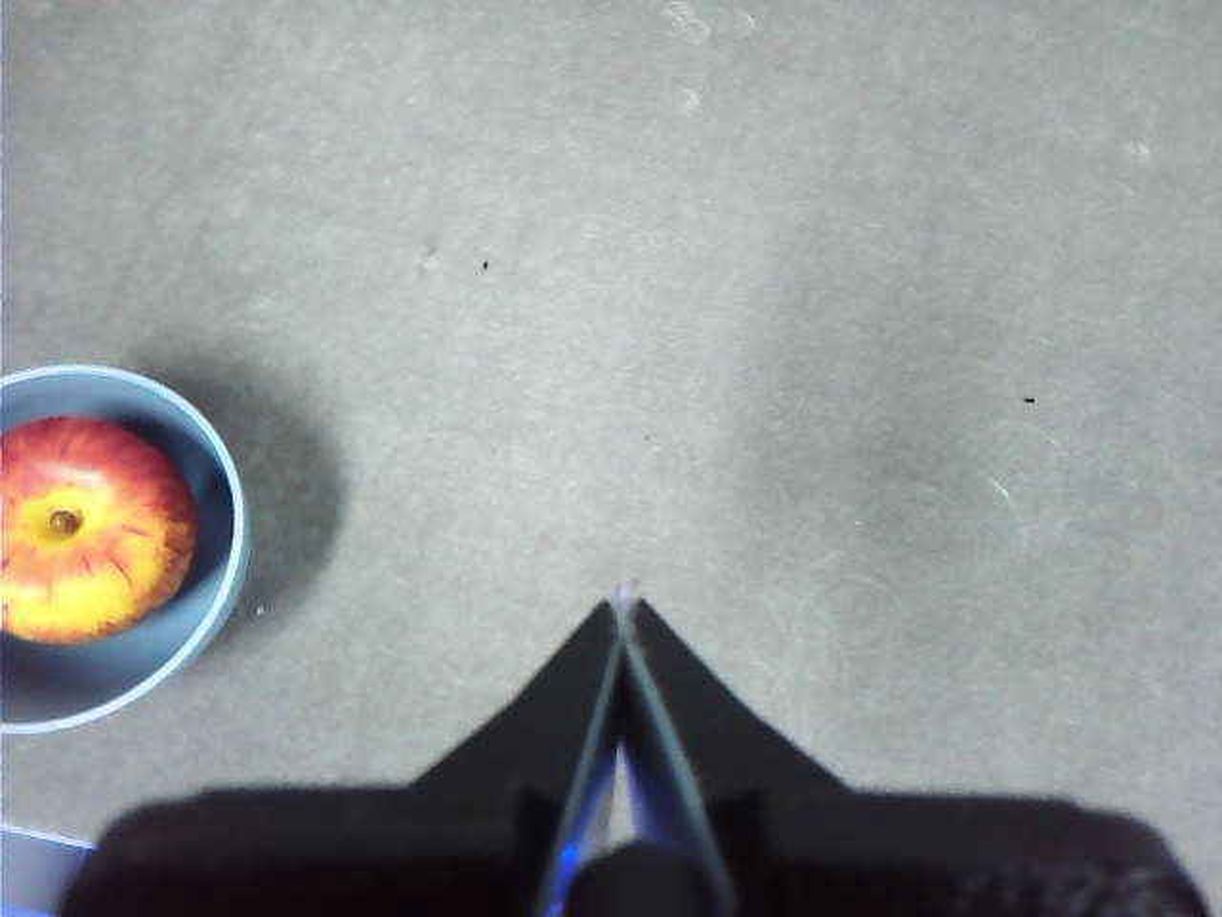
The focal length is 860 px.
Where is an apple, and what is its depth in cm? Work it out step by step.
Position in the image: (100, 511)
Edges: (98, 419), (98, 637)
Span in the image = 637 − 419 = 218 px
True span ≈ 7.1 cm
Distance from the camera = focal length × true span / span in the image = 860 × 7.1 / 218 = 28.0 cm
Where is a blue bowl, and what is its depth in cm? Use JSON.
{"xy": [58, 686], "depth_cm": 29.3}
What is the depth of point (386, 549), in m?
0.344
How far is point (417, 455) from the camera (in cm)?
35.5
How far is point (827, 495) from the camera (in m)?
0.366
